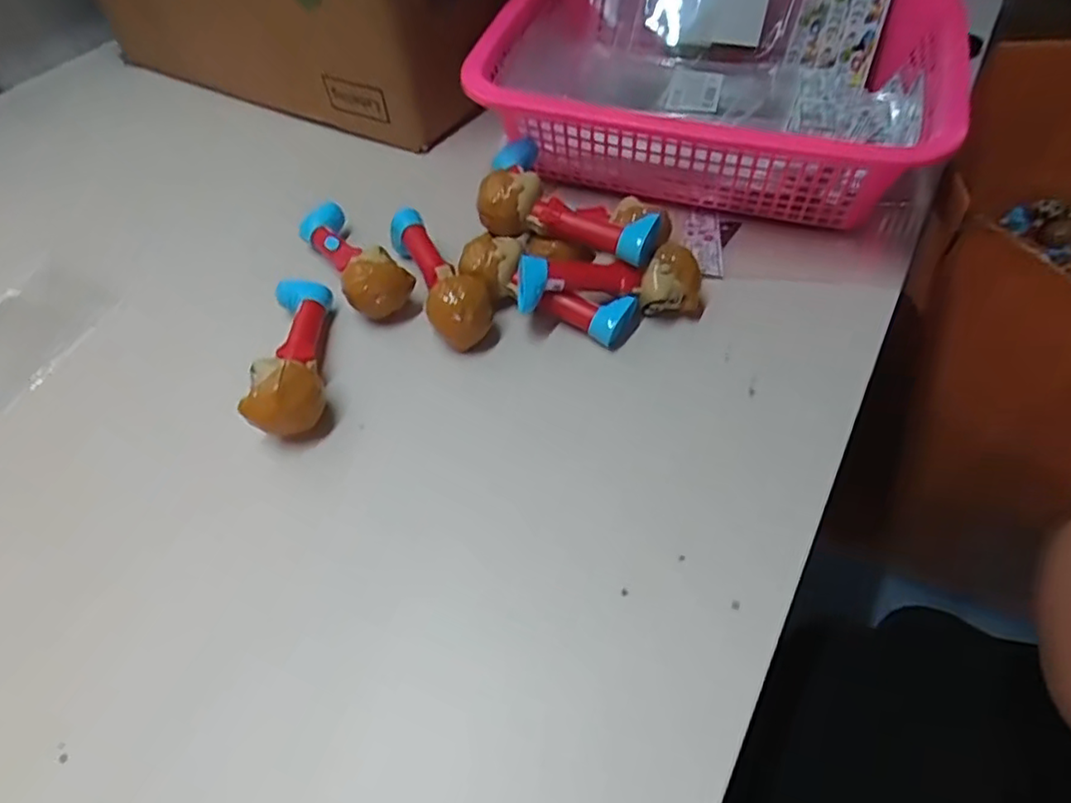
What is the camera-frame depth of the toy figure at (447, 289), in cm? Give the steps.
Edges: (406, 207), (474, 348)
Actual size across the view ≈ 11.0 cm
Size in pixels = √((474 - 406)² + (348 - 207)²) = 157 px
Focal length ≈ 640 px
Distance = focal length × actual size / size in pixels = 640 × 11.0 / 157 = 44.8 cm
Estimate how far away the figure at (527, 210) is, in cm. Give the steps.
Edges: (478, 193), (667, 238)
Actual size across the view ≈ 13.1 cm
Size in pixels = √((667 - 478)² + (238 - 193)²) = 194 px
Distance = focal length × actual size / size in pixels = 640 × 13.1 / 194 = 43.2 cm
